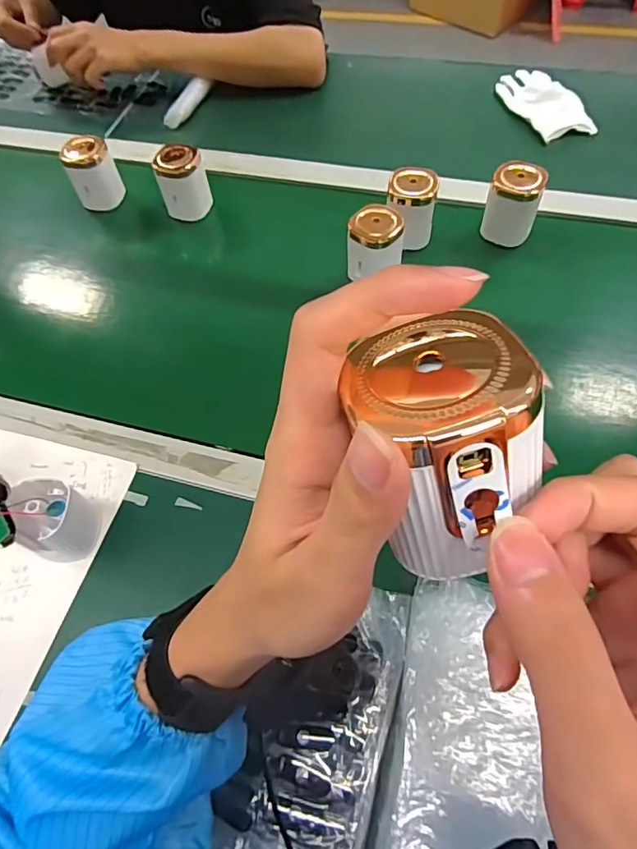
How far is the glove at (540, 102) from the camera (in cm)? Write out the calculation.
Edges: (518, 69), (592, 135)
Physical span ≈ 14.1 cm
Span in the image = √((592 − 518)² + (135 − 69)²) = 99 px
Focal length ≈ 520 px
Distance from the camera = focal length × physical span ÷ span in the image = 520 × 14.1 ÷ 99 = 74.1 cm
